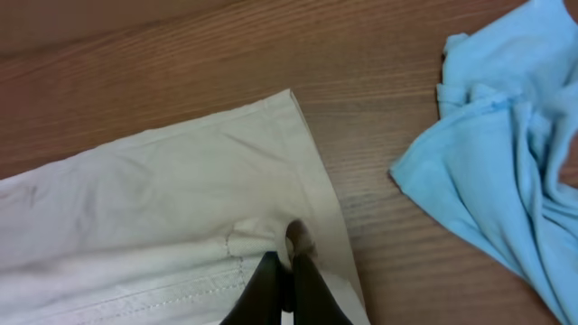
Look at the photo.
| nearest pick (pixel (534, 153), pixel (125, 292)) | pixel (534, 153) |
| direct distance pixel (456, 264)–pixel (328, 161) | 14.0 centimetres |
| depth reading for pixel (456, 264) | 24.4 centimetres |
| distance between pixel (534, 139) and pixel (224, 167) | 27.5 centimetres |
| depth to pixel (328, 161) | 28.7 centimetres |
